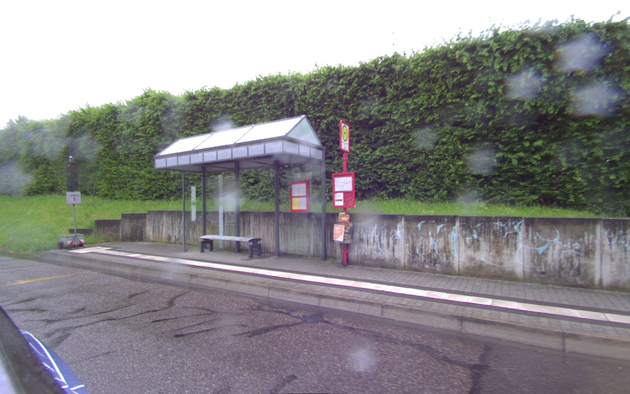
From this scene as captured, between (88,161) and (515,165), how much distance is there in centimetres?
1774

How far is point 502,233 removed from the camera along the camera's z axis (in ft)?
18.4

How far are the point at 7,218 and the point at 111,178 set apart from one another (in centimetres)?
569

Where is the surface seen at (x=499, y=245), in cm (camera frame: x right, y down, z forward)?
(325, 83, 561)

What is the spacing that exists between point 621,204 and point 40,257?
1490 centimetres

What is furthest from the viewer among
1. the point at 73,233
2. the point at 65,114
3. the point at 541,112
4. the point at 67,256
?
the point at 65,114

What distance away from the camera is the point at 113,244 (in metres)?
11.4

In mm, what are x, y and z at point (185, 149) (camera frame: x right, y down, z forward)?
(-3080, -1111, 8072)

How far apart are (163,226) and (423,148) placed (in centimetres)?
868

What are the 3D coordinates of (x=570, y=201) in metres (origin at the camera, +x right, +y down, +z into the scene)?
(5.48, 0.11, 6.90)

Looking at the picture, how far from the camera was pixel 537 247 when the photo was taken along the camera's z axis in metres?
5.35

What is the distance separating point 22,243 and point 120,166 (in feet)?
15.4

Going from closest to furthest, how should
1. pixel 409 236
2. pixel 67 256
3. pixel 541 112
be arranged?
pixel 409 236 < pixel 541 112 < pixel 67 256

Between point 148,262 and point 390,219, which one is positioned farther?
point 148,262

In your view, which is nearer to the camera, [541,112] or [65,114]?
[541,112]

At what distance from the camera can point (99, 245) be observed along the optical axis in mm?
11171

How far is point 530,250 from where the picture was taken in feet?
17.6

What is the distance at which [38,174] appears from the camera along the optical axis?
18522 millimetres

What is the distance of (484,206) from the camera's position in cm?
700

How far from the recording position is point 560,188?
23.0ft

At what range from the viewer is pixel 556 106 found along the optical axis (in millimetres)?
6638

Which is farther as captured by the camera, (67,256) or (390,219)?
(67,256)

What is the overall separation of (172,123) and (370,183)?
8.26 m
